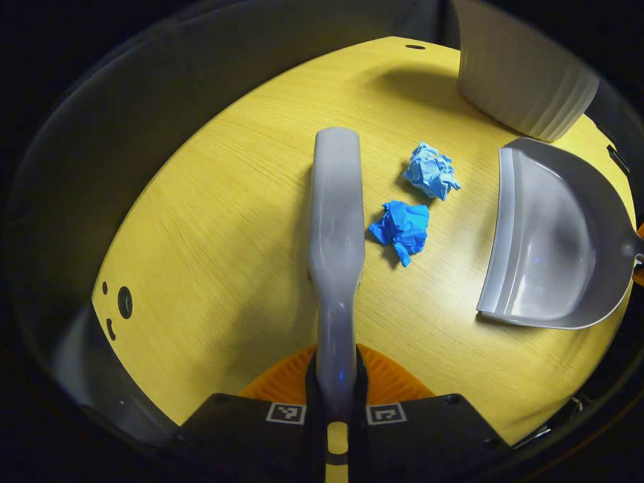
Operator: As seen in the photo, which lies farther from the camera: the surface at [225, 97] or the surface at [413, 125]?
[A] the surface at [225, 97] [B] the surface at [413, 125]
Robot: [A] the surface at [225, 97]
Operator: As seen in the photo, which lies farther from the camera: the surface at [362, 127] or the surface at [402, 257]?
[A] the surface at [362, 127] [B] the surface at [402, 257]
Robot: [A] the surface at [362, 127]
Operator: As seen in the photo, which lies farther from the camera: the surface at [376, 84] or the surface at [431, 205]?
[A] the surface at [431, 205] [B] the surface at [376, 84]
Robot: [B] the surface at [376, 84]
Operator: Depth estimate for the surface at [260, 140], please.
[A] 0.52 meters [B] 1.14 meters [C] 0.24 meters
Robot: [C] 0.24 meters
